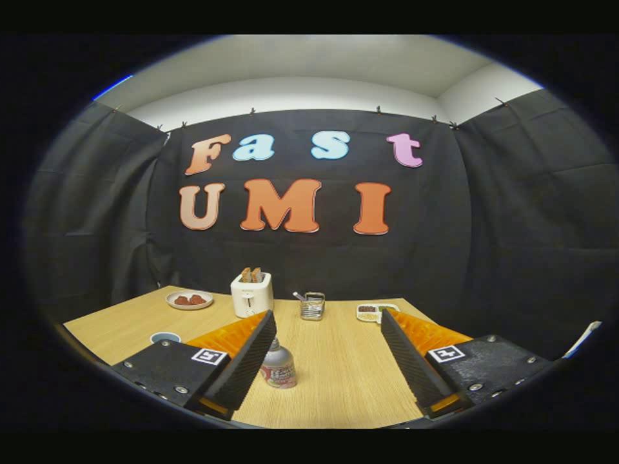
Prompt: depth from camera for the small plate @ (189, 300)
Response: roughly 78.0 centimetres

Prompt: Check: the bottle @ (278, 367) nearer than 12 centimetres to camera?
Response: no

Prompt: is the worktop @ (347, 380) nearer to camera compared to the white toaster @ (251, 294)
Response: yes

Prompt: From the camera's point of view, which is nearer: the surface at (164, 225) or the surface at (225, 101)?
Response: the surface at (164, 225)

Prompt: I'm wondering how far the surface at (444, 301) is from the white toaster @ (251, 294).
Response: roughly 96.3 centimetres

